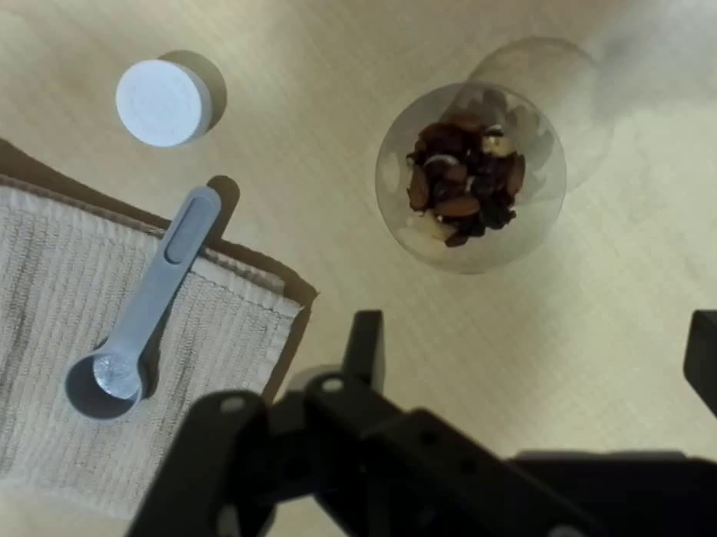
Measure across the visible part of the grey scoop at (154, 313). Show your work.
True size ≈ 13.0 cm
Opposite edges: (86, 415), (209, 234)
Size in the image = √((209 − 86)² + (415 − 234)²) = 219 px
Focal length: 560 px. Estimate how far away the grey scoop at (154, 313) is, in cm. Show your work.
Depth = focal length × true size ÷ size in the image = 560 × 13.0 ÷ 219 = 33.2 cm
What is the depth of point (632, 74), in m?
0.320
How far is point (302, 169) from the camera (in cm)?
32.3
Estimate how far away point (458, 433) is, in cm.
9.3
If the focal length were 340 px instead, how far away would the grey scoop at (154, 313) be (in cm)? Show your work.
Depth = focal length × true size ÷ size in the image = 340 × 13.0 ÷ 219 = 20.2 cm
